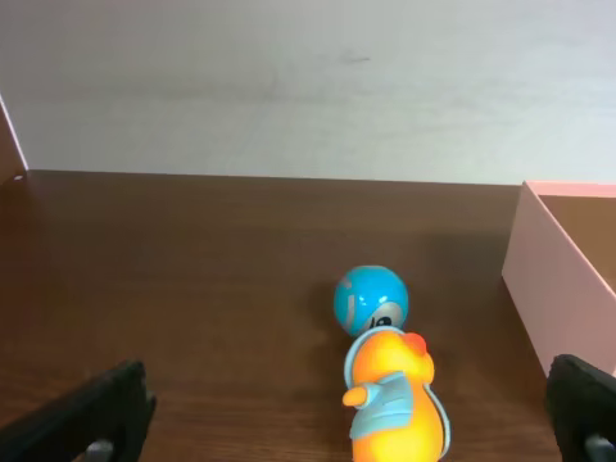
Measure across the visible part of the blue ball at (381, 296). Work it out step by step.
Actual size ≈ 5.8 cm
Endpoints: (334, 307), (407, 291)
Apparent size = √((407 - 334)² + (307 - 291)²) = 75 px
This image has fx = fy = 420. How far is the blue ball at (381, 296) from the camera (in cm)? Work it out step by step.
Distance = focal length × actual size / apparent size = 420 × 5.8 / 75 = 32.5 cm
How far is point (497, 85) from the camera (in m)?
0.56
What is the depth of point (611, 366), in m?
0.23
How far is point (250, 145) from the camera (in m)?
0.62
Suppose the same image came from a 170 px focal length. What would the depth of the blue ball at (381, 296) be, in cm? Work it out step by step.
Distance = focal length × actual size / apparent size = 170 × 5.8 / 75 = 13.1 cm
